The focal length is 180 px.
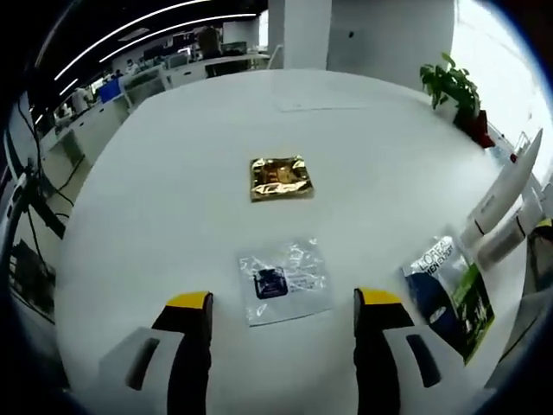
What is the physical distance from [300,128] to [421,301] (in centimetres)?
28.4

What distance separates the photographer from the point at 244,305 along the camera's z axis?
117mm

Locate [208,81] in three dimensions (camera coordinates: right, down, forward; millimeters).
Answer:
(-300, -524, 591)

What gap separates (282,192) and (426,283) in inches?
6.68

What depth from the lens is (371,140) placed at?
267mm

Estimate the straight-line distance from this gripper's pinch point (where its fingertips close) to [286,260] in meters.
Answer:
0.02

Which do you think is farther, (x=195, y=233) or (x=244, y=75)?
(x=244, y=75)

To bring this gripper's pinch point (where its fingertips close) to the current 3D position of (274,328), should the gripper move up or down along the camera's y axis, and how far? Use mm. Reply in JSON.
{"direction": "down", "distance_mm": 33}

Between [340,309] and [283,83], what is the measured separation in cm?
61.0

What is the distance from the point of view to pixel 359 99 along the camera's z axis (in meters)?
0.43

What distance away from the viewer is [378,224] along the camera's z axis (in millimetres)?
162

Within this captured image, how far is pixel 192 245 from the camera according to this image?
0.480 feet

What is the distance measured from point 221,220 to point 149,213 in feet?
0.30

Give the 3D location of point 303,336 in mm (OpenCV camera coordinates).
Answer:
(16, 89, 103)

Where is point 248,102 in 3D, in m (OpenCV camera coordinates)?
(-0.073, -0.239, 0.365)

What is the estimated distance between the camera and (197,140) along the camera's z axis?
0.26 m

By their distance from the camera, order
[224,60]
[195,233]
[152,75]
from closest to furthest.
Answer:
[195,233] → [152,75] → [224,60]

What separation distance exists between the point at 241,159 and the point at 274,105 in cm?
20.2

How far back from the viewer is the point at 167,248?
5.60 inches

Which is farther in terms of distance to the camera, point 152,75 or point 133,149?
point 152,75

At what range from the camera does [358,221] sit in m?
0.16

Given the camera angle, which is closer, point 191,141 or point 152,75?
point 191,141

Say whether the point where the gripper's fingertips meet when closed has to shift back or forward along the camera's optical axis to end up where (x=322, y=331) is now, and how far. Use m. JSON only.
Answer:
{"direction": "back", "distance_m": 0.020}

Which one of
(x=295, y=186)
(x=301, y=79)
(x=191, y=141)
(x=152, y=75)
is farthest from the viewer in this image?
(x=152, y=75)

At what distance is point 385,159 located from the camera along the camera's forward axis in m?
0.23

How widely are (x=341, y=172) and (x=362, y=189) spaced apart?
0.110ft

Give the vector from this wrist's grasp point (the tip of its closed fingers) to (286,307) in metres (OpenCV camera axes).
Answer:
(0.007, 0.021, -0.008)
